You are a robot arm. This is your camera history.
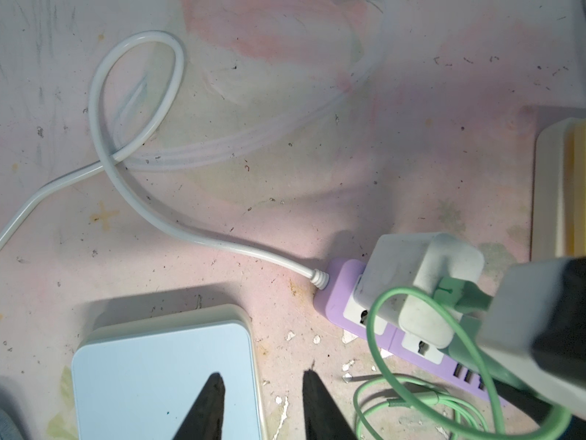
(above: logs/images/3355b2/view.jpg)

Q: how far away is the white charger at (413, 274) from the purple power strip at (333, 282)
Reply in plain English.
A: I get 0.064 m.
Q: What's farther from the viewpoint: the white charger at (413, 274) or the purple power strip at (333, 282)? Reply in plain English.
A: The farther one is the purple power strip.
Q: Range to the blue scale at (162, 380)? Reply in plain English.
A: Its depth is about 0.158 m.
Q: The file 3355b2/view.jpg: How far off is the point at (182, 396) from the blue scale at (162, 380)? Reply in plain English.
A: 0.018 m
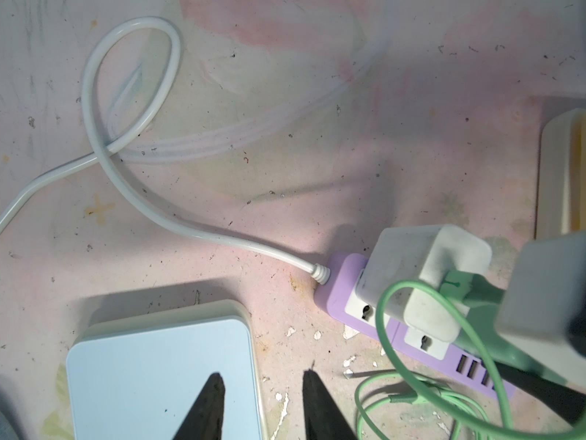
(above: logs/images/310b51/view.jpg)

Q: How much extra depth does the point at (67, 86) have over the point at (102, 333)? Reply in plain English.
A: Just about 0.025 m.
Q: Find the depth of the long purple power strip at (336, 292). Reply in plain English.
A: 0.179 m from the camera.
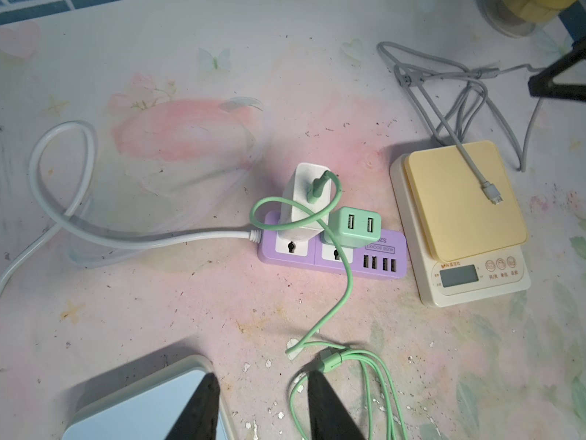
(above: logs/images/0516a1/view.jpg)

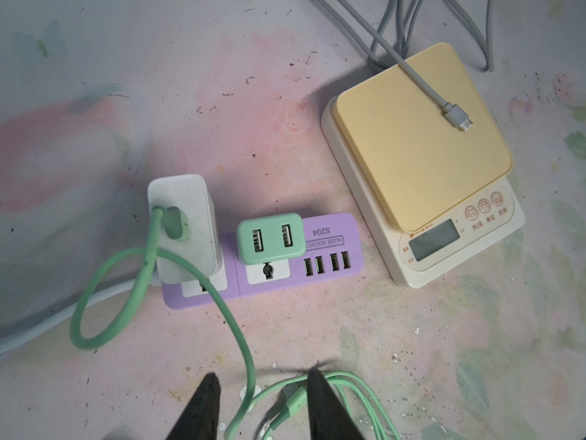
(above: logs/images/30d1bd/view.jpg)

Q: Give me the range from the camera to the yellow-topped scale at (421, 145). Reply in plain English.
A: Estimated at 0.226 m.
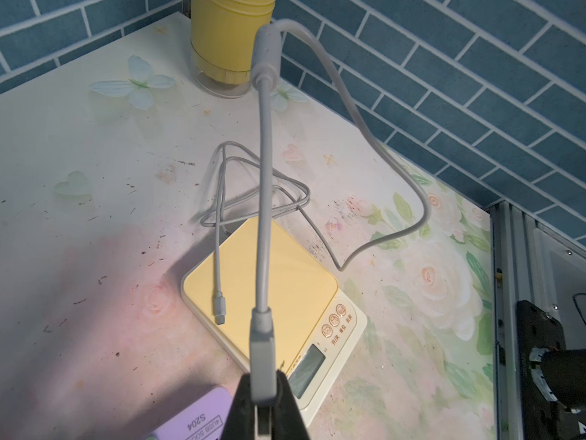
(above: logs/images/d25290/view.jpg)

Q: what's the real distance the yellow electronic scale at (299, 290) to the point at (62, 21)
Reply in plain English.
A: 0.446 m or so.
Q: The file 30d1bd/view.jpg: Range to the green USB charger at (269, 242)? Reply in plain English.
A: Approximately 0.146 m.
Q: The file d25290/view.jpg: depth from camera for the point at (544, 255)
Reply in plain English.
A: Close to 0.510 m.
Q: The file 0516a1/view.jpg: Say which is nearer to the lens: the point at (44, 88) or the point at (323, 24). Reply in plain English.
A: That's the point at (44, 88).
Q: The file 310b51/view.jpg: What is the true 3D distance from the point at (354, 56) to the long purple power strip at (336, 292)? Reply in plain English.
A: 0.189 m or so.
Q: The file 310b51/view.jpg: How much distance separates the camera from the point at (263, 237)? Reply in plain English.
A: Estimated at 0.204 m.
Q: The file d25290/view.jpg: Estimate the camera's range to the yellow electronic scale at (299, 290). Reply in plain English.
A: The depth is 0.253 m.
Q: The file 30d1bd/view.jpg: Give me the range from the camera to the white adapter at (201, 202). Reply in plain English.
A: The depth is 0.128 m.
